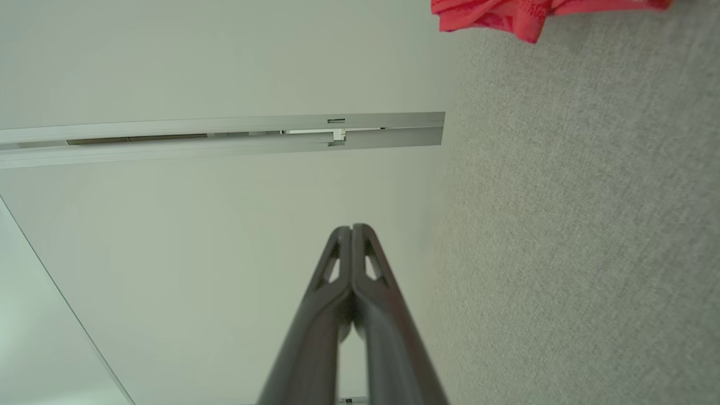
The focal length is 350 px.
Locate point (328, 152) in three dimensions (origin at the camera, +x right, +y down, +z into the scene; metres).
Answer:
(-0.067, -0.108, 0.761)

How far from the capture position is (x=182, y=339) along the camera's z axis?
1030 mm

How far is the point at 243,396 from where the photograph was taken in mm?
1223

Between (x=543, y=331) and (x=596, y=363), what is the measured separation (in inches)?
1.62

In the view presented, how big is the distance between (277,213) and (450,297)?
0.533 metres

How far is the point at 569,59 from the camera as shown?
0.619 feet

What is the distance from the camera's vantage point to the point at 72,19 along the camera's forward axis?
57.5 centimetres

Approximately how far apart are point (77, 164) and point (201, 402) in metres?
0.952

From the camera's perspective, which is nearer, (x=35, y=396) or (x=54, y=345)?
(x=54, y=345)

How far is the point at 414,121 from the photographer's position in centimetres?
73.7

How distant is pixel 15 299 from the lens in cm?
88.1

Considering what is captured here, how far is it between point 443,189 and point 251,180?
0.496m

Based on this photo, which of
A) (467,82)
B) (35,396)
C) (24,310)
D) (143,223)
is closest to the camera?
(467,82)

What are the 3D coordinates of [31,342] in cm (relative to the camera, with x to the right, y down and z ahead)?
(-99.3, 42.7, 98.0)

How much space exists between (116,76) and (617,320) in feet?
2.606

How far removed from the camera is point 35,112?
64.6 centimetres

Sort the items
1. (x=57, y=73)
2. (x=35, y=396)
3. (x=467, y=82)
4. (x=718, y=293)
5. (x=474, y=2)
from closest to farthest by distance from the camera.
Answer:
(x=718, y=293)
(x=474, y=2)
(x=467, y=82)
(x=57, y=73)
(x=35, y=396)

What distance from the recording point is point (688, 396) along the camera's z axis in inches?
5.33

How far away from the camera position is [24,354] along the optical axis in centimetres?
100.5

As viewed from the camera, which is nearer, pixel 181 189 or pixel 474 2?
pixel 474 2

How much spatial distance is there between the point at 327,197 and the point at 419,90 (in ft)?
1.001

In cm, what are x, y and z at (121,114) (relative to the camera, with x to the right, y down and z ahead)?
(-47.1, -17.5, 67.0)
